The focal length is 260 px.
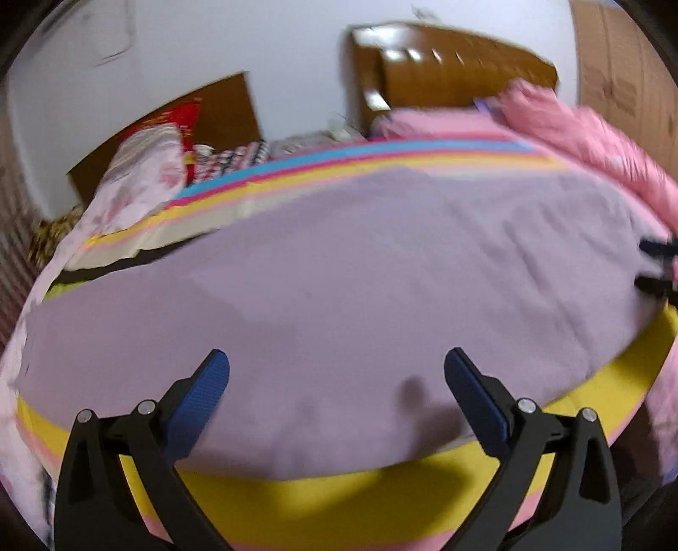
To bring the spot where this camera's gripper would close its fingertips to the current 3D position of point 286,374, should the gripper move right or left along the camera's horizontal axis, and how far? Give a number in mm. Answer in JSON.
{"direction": "left", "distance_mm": 31}

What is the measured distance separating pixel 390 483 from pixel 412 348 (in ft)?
0.266

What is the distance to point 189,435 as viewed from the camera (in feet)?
0.218

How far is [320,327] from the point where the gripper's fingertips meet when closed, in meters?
0.043

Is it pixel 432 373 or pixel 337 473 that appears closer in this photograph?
pixel 337 473

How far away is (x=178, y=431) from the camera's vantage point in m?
0.061

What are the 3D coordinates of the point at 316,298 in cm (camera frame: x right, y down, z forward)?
(-1.5, 1.4, 19.1)

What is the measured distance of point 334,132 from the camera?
1.209m

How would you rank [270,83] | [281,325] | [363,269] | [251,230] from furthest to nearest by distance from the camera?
[270,83]
[251,230]
[363,269]
[281,325]

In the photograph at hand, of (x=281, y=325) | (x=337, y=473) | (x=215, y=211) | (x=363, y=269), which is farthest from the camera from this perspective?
(x=215, y=211)

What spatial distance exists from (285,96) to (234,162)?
0.526m

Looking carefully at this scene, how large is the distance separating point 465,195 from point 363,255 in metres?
0.151

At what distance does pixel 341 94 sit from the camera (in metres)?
1.253

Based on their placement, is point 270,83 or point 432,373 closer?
point 432,373

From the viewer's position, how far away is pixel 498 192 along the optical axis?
10.14 inches

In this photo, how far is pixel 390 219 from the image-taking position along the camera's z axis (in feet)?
0.805

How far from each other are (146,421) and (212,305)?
155 millimetres

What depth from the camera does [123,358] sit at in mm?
168

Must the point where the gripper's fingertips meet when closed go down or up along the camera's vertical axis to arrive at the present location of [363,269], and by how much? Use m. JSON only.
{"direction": "up", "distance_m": 0.043}

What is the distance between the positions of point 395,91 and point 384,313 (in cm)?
144.9

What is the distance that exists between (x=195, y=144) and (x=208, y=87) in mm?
355

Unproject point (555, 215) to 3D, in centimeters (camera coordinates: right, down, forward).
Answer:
(25.3, -7.4, 21.6)

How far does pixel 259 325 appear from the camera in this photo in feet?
0.589

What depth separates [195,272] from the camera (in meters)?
0.234

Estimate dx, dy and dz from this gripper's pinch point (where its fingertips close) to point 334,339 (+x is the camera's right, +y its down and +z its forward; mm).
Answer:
(-1, 3, 33)

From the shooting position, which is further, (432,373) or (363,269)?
(363,269)

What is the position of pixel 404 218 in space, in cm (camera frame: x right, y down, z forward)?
(6.5, -5.9, 24.3)
